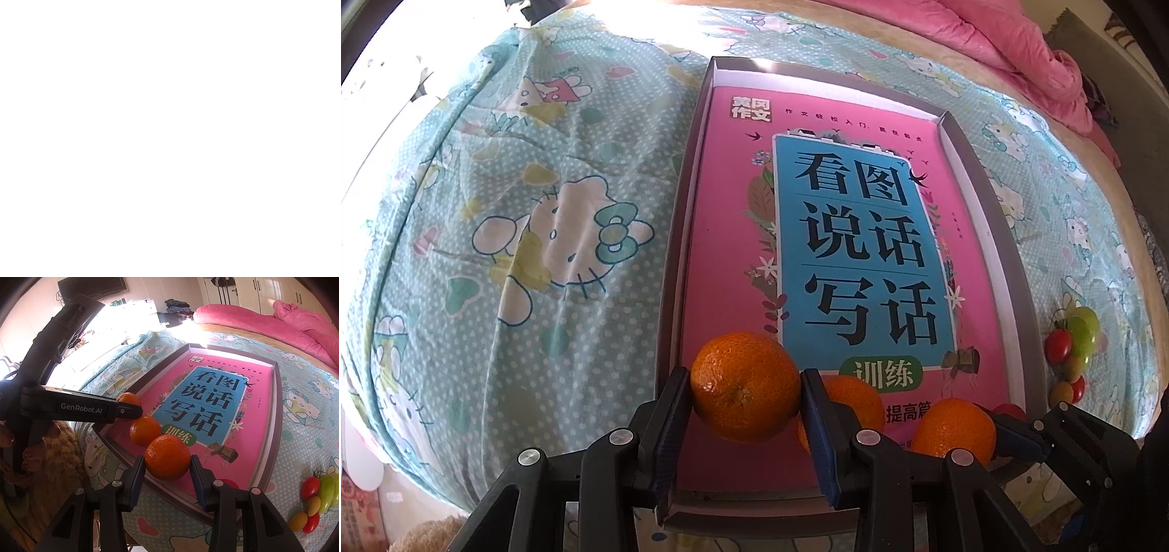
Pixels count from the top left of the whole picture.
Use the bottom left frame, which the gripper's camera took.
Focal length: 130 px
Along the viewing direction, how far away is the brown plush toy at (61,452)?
roughly 0.16 metres
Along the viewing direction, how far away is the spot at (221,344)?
roughly 0.33 metres
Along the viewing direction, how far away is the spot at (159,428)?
roughly 0.16 metres
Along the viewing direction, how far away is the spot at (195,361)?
roughly 0.27 metres
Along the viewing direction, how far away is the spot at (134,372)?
roughly 0.32 metres
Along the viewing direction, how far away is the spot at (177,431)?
roughly 0.17 metres
